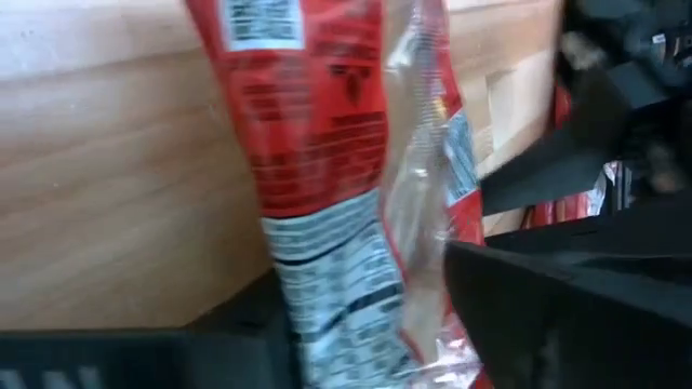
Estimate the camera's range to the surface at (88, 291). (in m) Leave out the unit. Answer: 0.078
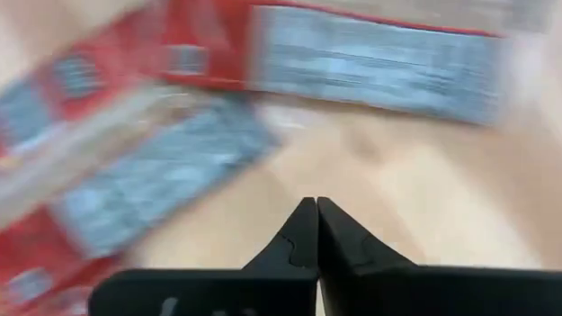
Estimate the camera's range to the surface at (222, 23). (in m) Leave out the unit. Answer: 0.159
